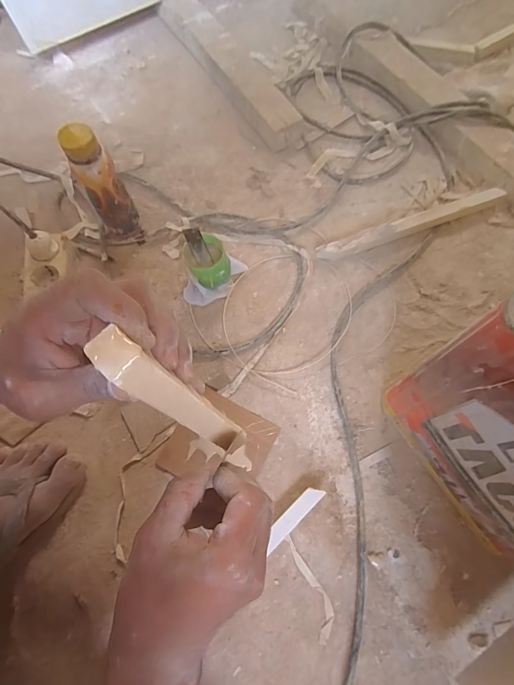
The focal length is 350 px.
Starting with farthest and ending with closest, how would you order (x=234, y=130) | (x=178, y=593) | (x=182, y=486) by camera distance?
(x=234, y=130) > (x=182, y=486) > (x=178, y=593)

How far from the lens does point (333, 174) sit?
23.17 inches

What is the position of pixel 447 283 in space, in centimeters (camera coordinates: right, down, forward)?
(28.4, -8.4, 50.6)

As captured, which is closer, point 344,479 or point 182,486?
point 182,486

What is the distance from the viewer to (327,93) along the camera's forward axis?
66.2cm

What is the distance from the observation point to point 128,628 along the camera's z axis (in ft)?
0.57

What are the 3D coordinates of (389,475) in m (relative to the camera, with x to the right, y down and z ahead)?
(0.167, 0.168, 0.406)

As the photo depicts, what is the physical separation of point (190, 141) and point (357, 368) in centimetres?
47.3

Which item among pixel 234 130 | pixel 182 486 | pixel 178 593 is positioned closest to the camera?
pixel 178 593

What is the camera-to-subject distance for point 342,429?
1.409ft

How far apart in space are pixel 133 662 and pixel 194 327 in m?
0.39

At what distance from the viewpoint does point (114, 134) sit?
647 millimetres

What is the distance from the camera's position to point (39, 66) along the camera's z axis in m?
0.72

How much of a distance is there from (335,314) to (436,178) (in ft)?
0.97

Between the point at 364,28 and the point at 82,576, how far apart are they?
0.94 m

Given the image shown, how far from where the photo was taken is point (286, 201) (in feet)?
1.90

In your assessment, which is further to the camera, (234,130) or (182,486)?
(234,130)

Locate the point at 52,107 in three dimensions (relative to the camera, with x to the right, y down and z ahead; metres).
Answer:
(-0.349, -0.400, 0.679)

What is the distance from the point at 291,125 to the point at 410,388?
0.47 m

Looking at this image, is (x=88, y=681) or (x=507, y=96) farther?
(x=507, y=96)

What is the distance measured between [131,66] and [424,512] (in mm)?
886

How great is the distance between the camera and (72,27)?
67.0 cm

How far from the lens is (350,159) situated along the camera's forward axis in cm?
59.8
